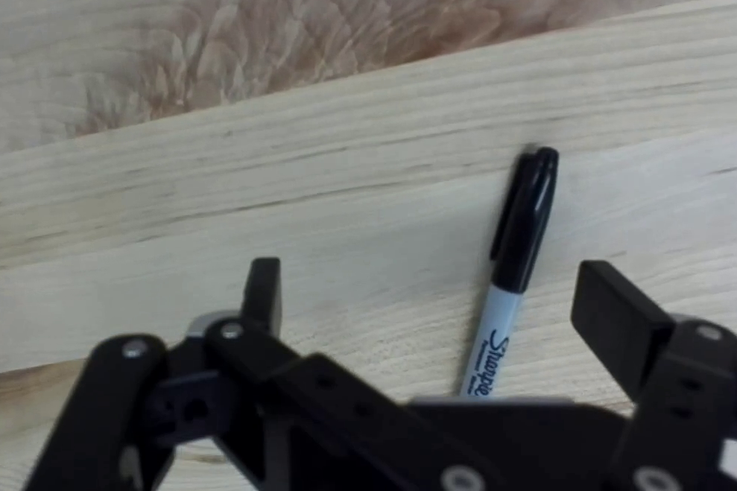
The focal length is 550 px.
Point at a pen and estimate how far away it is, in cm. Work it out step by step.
Position in the image: (524, 217)
Endpoints: (493, 267), (529, 279)
Span in pixels = √((529 − 493)² + (279 − 267)²) = 38 px
Physical span ≈ 1.3 cm
Distance from the camera = focal length × physical span ÷ span in pixels = 550 × 1.3 ÷ 38 = 18.8 cm
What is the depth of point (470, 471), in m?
0.07
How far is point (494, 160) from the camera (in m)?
0.19
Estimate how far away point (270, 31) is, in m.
0.19
